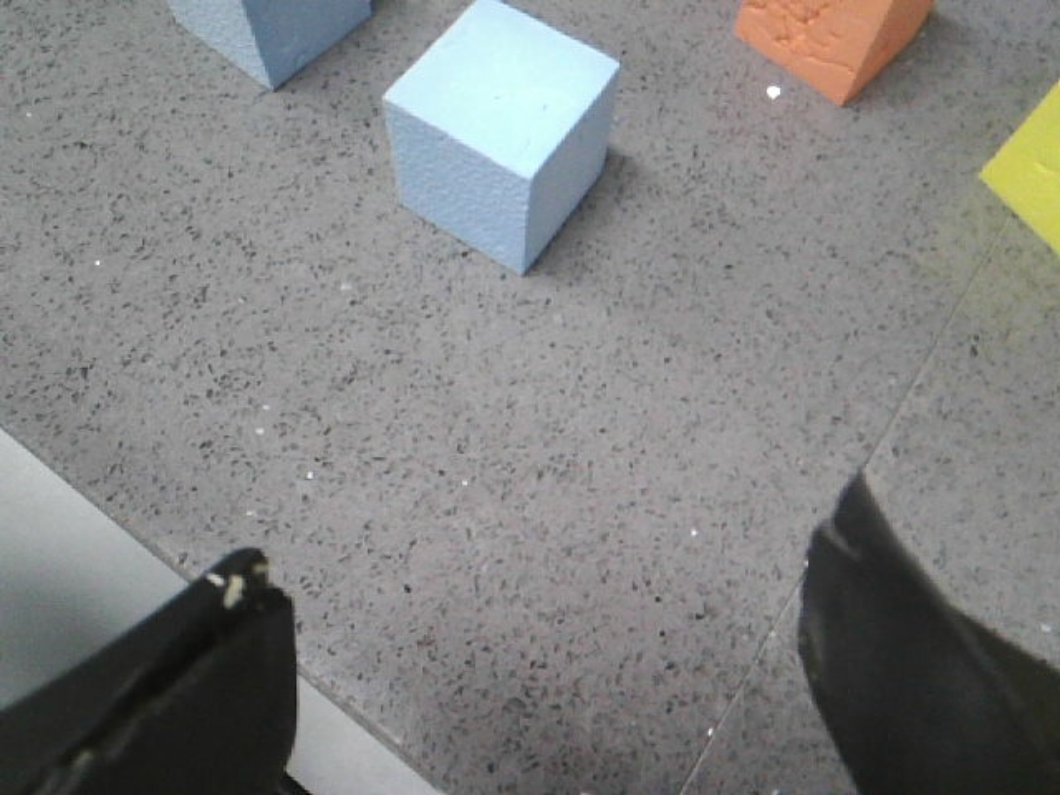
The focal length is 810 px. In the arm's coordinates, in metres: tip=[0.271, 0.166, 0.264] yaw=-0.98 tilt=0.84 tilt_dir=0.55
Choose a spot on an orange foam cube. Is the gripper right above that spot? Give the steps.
Orange foam cube: at (837, 42)
Spot straight below the gripper: (526, 709)
Gap right in the image ≈ 0.129 m
Gap up in the image ≈ 0.247 m
Image right, in the arm's axes = (cos(yaw), sin(yaw)) = (cos(-0.98), sin(-0.98)) = (0.557, -0.830)
Image up, in the arm's axes = (-sin(yaw), cos(yaw)) = (0.830, 0.557)
Move = gap right * image right + gap up * image up = 0.129 * (0.557, -0.830) + 0.247 * (0.830, 0.557) = (0.277, 0.031) m
New position = tip + move = (0.271, 0.166) + (0.277, 0.031) = (0.548, 0.197) m
Length of the move = sqrt(0.277^2 + 0.031^2) = 0.279 m
Lined up (within 0.02 m)? 0.279 >= 0.02, so no
